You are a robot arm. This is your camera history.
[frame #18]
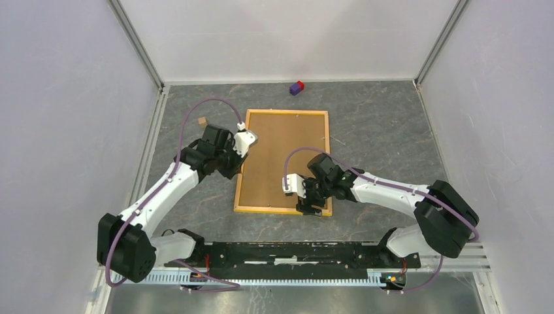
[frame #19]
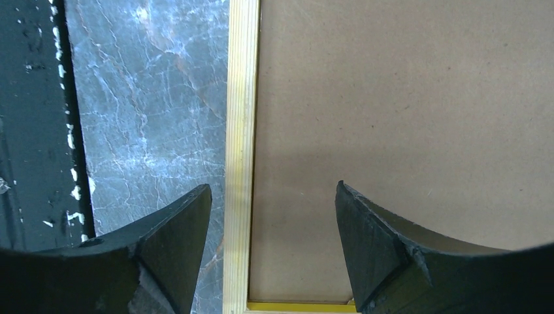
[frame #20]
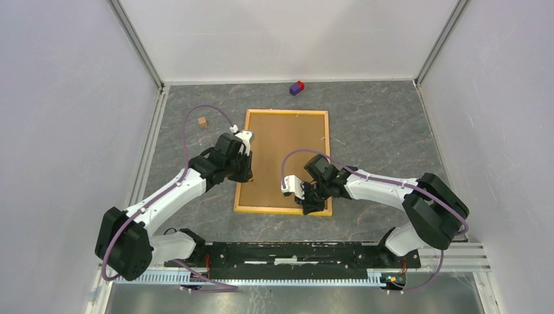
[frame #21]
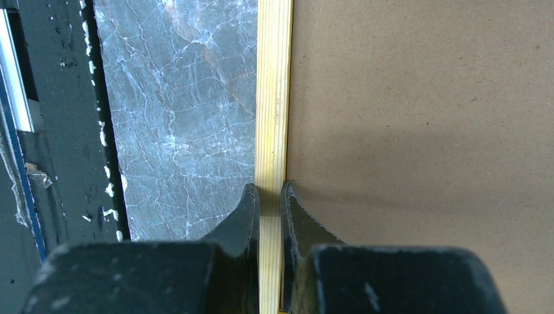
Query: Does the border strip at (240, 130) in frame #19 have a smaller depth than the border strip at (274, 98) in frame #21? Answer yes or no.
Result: no
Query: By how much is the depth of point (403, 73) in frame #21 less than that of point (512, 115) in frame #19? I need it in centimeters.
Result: 3.3 centimetres
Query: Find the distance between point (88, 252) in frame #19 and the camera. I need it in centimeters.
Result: around 6.1 centimetres
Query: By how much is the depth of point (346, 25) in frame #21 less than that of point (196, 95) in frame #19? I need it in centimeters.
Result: 3.8 centimetres
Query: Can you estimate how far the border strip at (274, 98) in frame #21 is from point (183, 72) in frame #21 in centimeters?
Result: around 5.8 centimetres
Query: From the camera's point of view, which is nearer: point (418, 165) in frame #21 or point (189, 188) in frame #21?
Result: point (418, 165) in frame #21
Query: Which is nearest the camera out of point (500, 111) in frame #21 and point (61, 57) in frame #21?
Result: point (500, 111) in frame #21
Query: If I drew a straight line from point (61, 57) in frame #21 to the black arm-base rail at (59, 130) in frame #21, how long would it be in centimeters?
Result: around 4.5 centimetres
